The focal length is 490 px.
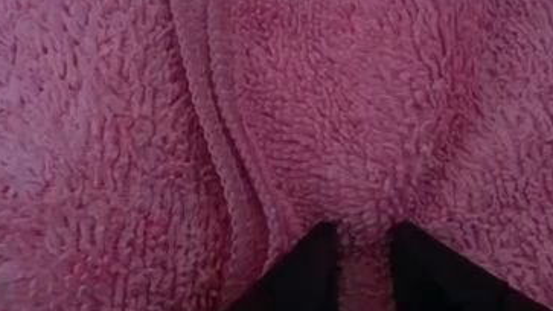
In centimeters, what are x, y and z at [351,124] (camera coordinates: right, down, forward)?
(1.7, -0.7, 11.0)

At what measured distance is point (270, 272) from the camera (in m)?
0.080

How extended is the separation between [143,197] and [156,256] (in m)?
0.013

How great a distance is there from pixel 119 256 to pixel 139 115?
0.101 ft

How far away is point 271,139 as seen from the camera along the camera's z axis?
0.362 feet

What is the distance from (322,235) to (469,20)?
6.7 cm

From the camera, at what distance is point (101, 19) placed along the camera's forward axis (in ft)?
0.392

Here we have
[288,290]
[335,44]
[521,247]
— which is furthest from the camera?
[335,44]

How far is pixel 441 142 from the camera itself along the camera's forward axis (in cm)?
10.7

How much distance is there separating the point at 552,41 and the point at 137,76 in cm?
9.7

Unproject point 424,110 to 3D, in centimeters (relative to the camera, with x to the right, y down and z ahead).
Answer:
(3.4, -1.0, 11.0)

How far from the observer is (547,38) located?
113 mm

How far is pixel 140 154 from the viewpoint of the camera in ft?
0.357

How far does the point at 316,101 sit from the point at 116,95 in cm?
4.4

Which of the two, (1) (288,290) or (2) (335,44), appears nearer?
(1) (288,290)

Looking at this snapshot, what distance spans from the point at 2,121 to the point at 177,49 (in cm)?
4.1

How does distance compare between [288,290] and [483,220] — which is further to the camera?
[483,220]

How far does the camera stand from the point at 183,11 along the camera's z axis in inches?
4.72

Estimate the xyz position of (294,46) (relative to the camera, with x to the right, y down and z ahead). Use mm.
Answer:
(5, -26, 120)

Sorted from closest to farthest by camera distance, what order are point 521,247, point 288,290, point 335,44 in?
1. point 288,290
2. point 521,247
3. point 335,44

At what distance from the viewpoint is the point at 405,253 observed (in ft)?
0.292

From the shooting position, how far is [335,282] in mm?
93
